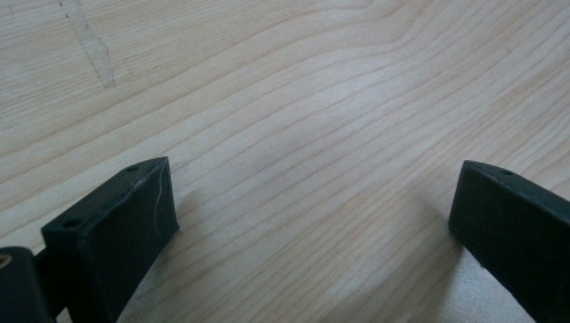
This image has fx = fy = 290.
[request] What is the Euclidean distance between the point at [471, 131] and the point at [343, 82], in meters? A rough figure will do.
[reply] 0.05
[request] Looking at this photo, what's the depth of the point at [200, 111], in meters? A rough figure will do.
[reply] 0.12
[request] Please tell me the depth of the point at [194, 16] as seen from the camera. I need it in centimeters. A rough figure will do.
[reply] 14
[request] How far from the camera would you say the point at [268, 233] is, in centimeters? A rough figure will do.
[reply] 10
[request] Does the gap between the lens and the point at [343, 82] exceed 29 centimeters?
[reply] no
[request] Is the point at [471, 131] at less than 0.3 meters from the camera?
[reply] yes
